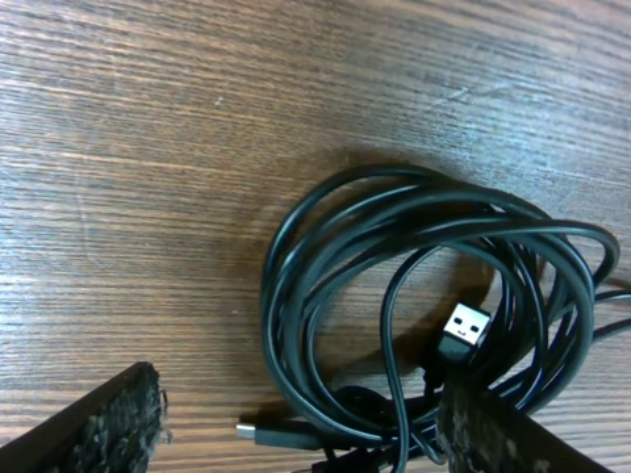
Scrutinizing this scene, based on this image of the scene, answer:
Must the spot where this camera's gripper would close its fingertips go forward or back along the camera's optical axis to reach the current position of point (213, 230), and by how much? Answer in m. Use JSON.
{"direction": "forward", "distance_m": 0.023}

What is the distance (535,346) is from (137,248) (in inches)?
4.96

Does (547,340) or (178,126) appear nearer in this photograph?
(178,126)

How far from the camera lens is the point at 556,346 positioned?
137 millimetres

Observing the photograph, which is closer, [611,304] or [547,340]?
[547,340]

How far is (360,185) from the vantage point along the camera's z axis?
0.404 ft

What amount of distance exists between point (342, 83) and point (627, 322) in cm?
15.8

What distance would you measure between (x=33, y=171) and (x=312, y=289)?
7.6 cm

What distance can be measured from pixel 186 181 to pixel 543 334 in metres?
0.118

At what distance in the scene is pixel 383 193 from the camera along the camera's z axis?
0.387ft

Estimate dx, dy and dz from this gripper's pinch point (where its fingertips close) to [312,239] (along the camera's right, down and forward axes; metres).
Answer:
(0.002, -0.033, 0.022)

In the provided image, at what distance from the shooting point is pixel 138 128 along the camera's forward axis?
0.102m

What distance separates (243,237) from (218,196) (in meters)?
0.014

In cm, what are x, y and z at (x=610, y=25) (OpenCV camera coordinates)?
(8.4, -6.0, 12.2)

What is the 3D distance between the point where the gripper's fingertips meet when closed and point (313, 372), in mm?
32

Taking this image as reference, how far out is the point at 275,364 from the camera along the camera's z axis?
4.78 inches

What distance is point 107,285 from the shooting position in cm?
11.7

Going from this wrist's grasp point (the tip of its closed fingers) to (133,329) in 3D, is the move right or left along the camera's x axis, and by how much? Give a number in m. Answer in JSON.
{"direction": "left", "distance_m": 0.051}

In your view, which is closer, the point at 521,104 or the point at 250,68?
the point at 250,68

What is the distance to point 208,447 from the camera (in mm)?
153

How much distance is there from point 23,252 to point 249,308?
0.205 ft

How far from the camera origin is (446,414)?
0.094 meters

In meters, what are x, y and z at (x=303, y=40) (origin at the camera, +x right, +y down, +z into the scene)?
(-0.003, -0.048, 0.103)

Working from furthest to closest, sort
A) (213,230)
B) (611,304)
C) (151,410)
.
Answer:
(611,304) > (213,230) > (151,410)

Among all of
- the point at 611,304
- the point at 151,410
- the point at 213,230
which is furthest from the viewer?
the point at 611,304

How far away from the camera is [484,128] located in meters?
0.126

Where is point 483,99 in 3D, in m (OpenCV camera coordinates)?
(0.048, -0.039, 0.122)
